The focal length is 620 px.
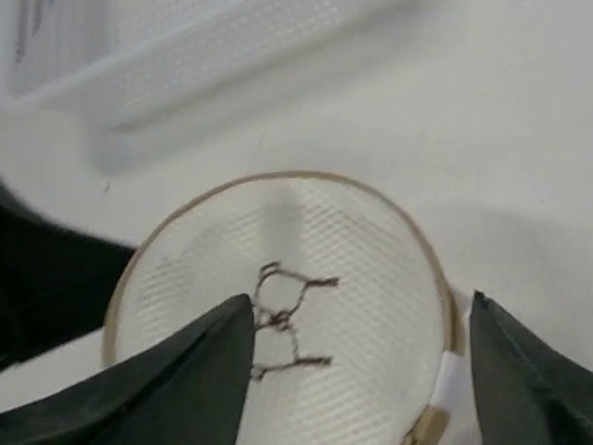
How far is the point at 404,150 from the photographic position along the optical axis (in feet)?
1.55

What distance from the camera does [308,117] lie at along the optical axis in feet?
1.73

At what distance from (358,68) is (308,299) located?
29.1 cm

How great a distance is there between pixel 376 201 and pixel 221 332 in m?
0.18

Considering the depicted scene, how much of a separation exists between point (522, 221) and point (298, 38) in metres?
0.26

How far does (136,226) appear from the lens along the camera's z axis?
0.57 metres

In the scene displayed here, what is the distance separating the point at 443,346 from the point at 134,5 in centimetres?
56.1

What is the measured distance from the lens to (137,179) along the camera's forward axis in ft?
1.93

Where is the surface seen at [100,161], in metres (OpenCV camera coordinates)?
(-0.184, -0.057, 0.620)

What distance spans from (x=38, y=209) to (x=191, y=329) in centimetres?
56.6

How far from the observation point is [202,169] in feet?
1.83

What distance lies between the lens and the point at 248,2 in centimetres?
48.1

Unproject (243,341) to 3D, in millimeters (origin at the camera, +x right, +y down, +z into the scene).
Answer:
(-11, 26, 139)

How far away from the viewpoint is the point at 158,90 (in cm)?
59.0

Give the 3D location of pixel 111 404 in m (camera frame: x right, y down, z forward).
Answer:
(-0.024, 0.024, 0.086)

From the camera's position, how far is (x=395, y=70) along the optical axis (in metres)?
0.51

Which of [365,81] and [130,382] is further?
[365,81]

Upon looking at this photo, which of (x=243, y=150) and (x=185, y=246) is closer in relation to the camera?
(x=185, y=246)

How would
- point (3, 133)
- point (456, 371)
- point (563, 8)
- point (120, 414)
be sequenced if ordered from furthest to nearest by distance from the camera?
point (3, 133)
point (563, 8)
point (456, 371)
point (120, 414)

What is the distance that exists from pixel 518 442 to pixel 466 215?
353 millimetres

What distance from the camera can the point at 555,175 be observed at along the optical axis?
0.41 metres

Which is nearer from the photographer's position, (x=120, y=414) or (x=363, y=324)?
(x=120, y=414)

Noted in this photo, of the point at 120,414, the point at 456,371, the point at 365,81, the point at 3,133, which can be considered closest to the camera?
the point at 120,414
